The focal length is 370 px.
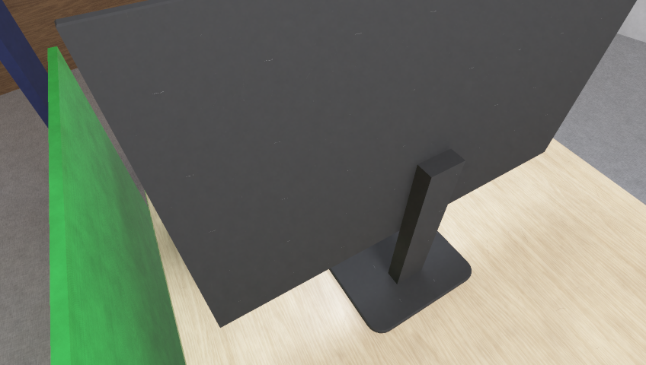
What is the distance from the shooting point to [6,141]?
223.8 cm

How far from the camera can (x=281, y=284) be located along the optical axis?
468 mm

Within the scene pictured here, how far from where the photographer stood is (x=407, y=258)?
573 mm

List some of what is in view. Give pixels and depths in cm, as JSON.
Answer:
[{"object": "monitor", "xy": [331, 129], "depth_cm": 32.7}]

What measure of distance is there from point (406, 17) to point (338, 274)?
462 millimetres

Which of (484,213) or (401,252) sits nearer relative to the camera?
(401,252)

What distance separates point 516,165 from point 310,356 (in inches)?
18.29

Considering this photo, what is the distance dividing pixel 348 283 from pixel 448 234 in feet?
0.74

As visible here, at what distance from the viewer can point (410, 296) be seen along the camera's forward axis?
61.9 cm

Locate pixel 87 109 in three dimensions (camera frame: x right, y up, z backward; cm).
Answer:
(-61.3, 19.2, -96.7)

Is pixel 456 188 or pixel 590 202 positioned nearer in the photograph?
pixel 456 188

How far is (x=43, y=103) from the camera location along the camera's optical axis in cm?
142.0

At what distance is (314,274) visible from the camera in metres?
0.50

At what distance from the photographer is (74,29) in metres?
0.18

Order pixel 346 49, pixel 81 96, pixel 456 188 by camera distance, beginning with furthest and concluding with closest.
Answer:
pixel 81 96, pixel 456 188, pixel 346 49

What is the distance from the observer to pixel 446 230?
722 mm

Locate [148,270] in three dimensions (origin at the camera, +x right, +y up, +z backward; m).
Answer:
(-0.457, -0.230, -0.969)

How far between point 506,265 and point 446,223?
0.422 ft
